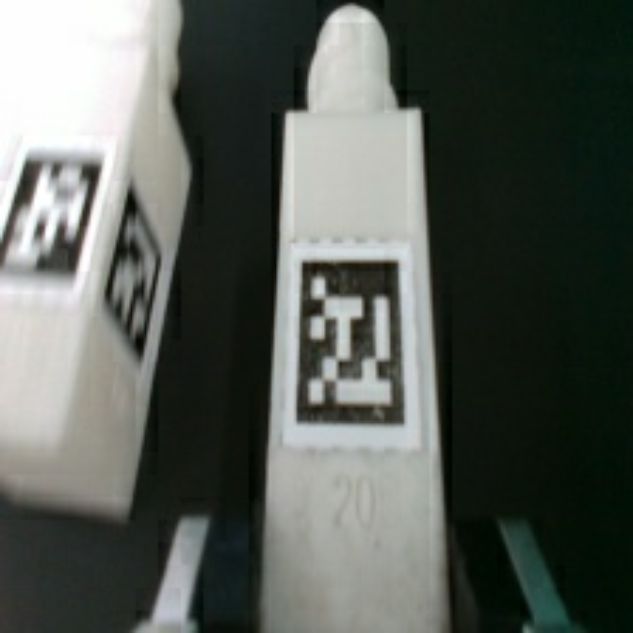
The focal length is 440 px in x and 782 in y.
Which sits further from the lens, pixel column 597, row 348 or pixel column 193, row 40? pixel column 193, row 40
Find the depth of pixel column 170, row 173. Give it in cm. 12.0 cm
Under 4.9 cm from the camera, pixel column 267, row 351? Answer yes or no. no
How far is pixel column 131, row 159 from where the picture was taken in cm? 10.0 cm
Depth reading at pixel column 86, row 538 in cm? 10.7 cm
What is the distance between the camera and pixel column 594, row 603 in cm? 9.8 cm
